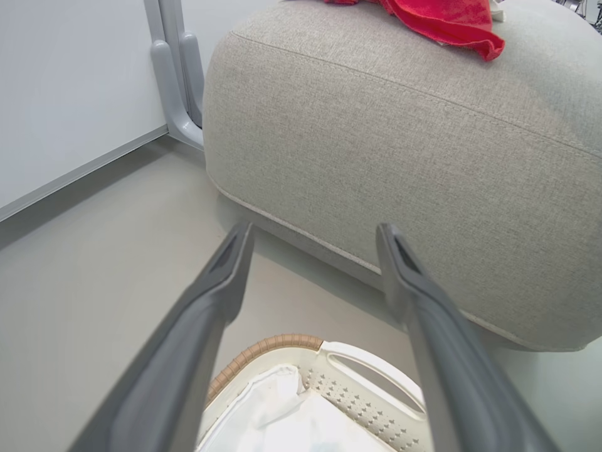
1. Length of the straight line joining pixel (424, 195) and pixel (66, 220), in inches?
22.8 in
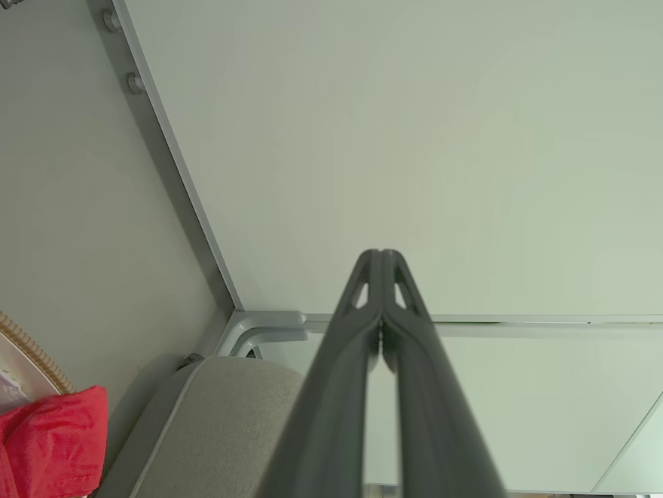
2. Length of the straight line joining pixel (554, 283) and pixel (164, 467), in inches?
31.5 in
